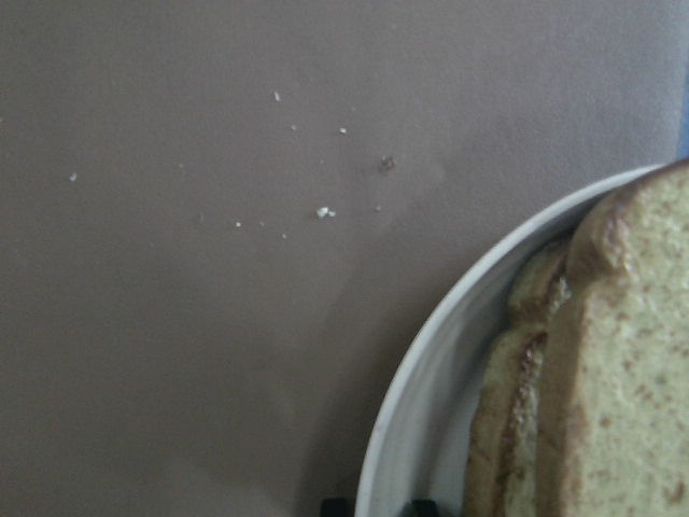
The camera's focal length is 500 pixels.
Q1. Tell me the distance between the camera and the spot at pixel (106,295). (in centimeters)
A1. 14.2

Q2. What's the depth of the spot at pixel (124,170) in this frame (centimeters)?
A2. 14.0

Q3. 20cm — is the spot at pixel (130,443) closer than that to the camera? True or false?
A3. True

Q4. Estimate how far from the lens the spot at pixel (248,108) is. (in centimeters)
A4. 14.4

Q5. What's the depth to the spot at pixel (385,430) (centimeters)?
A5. 14.3

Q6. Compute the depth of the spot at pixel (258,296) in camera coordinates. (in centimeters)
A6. 14.9

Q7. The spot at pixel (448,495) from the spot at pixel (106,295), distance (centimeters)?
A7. 11.5

